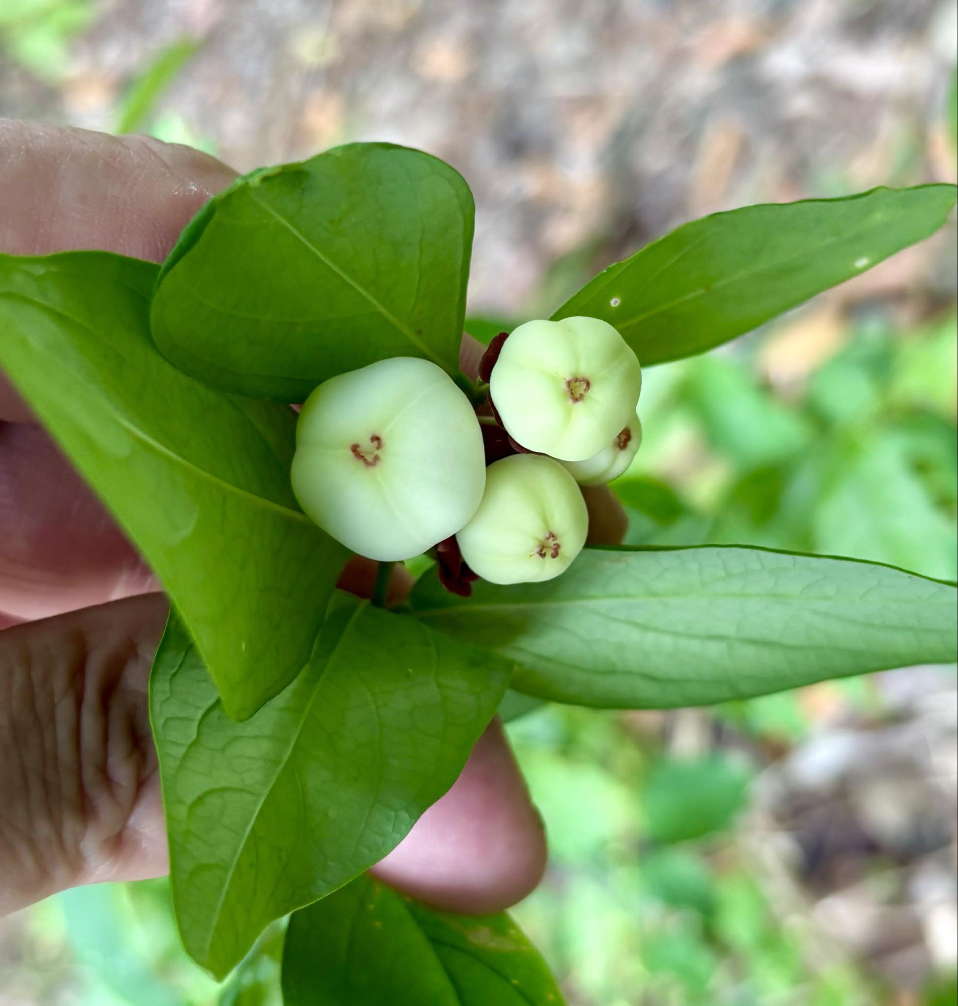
Estimate the camera's range to the small white fruit cluster near (436,454). Roughly is fine. Say it as you would aloud.

Twelve centimetres

Let me know the depth of the reddish brown calyx near (454,569). Roughly is fine. Say it as you would aloud.

Thirteen centimetres

At what distance from the camera does the green leaf near (307,768) appear? Roughly is fine. Say it as you would aloud.

Twelve centimetres

Say the depth of the white rounded fruit near (388,459). Roughly is fine. Say it as you would aloud.

Twelve centimetres

